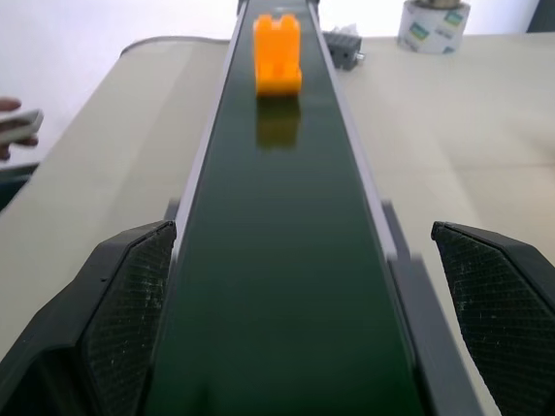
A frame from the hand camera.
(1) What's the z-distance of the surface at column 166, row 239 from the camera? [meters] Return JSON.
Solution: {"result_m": 0.10}
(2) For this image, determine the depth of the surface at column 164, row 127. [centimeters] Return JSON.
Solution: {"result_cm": 39}
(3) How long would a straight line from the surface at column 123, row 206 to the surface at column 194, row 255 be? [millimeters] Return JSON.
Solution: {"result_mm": 182}
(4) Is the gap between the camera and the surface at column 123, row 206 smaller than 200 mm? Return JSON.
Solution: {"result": false}
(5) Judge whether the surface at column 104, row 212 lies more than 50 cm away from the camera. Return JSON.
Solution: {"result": false}
